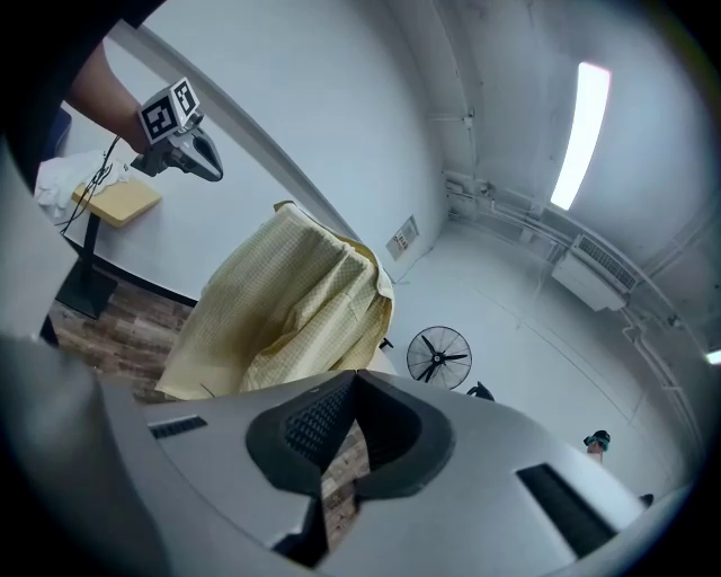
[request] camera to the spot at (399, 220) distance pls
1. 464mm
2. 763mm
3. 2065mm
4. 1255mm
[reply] 3. 2065mm
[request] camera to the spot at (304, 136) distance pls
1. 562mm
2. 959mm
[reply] 2. 959mm
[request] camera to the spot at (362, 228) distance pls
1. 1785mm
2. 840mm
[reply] 1. 1785mm
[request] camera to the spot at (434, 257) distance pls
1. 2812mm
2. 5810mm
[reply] 1. 2812mm
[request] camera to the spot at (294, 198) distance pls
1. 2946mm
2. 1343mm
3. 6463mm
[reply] 2. 1343mm
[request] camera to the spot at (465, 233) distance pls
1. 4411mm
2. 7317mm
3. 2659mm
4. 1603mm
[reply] 3. 2659mm
